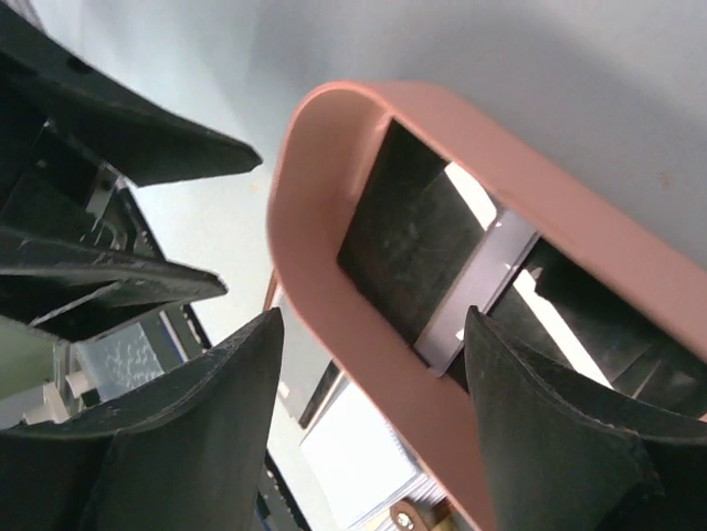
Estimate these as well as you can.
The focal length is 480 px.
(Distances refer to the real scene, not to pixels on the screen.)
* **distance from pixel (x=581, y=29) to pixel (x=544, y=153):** 3.6 centimeters.
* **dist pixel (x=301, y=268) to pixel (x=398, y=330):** 4.9 centimeters.
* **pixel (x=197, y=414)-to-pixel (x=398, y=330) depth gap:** 11.9 centimeters.
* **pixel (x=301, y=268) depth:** 20.5 centimeters.
